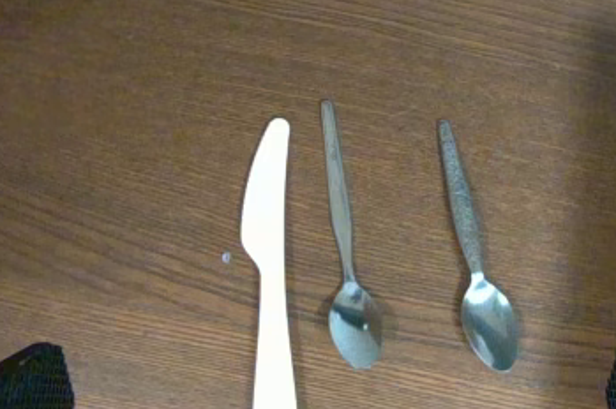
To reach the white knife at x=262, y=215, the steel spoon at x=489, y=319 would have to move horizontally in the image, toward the left.
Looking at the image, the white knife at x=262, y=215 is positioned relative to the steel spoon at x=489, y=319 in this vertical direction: up.
